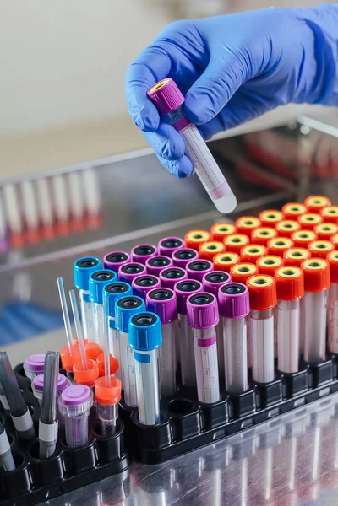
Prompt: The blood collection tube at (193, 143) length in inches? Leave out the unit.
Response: 3

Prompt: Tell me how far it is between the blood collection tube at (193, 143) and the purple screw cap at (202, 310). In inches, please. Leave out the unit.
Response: 4

